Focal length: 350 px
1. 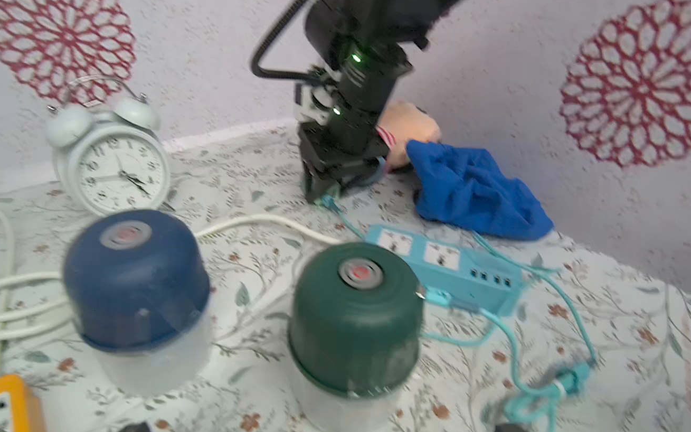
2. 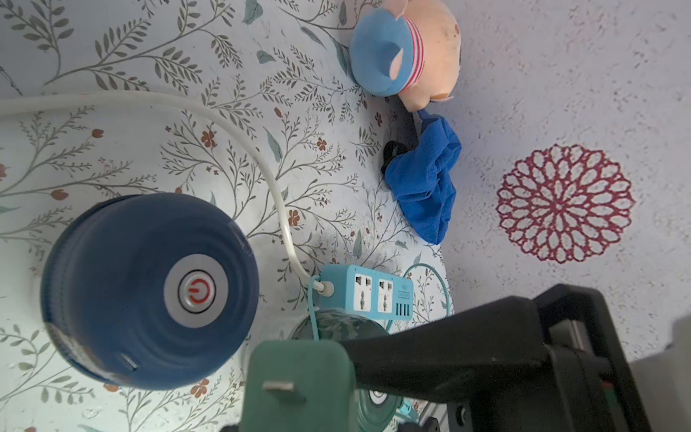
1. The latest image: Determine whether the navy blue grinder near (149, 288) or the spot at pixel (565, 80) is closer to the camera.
the navy blue grinder near (149, 288)
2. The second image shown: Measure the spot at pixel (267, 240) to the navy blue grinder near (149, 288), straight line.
181 mm
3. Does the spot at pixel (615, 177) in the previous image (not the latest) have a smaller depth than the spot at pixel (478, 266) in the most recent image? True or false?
true
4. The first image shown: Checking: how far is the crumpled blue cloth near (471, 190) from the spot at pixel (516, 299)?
156 mm
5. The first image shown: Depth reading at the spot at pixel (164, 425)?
236 mm
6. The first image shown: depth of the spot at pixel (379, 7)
292 mm
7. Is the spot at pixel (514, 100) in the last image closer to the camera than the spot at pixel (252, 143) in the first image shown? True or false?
true
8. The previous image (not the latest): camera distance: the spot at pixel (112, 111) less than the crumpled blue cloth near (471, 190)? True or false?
true
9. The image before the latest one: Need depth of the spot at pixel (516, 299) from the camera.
336 mm
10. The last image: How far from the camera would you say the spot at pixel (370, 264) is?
422 mm
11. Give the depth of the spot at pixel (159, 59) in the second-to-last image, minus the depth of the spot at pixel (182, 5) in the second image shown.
285 mm
